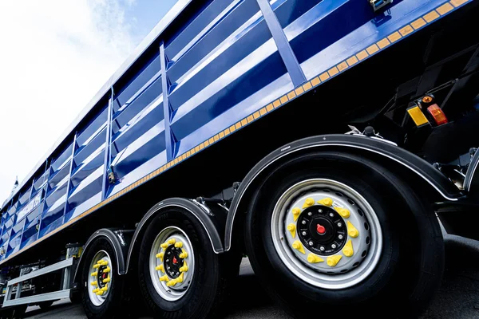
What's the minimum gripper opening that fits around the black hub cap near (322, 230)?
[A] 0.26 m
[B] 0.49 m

[A]

